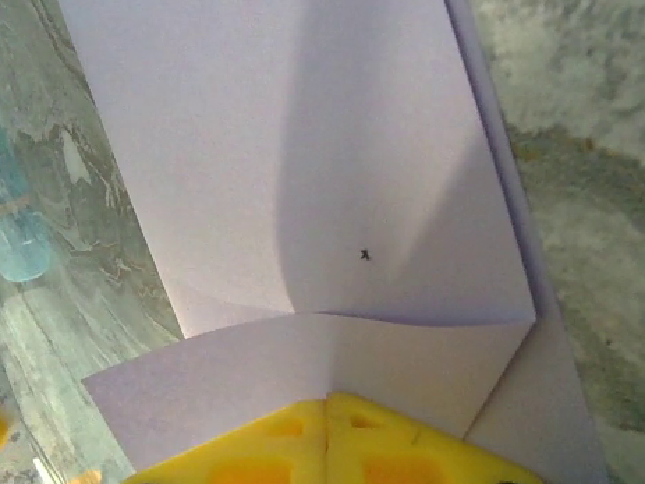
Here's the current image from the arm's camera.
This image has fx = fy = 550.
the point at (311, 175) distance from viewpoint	8.0 centimetres
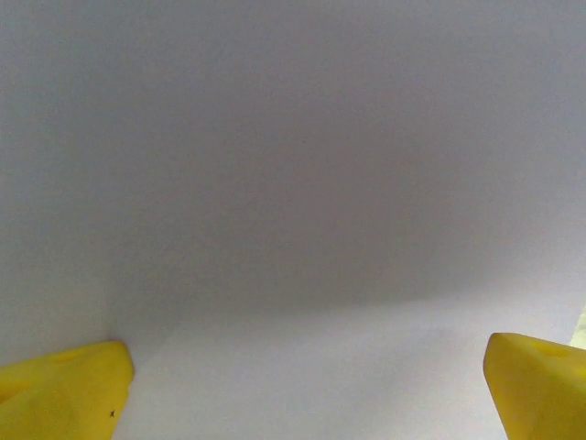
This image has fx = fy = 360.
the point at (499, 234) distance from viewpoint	10.7 centimetres
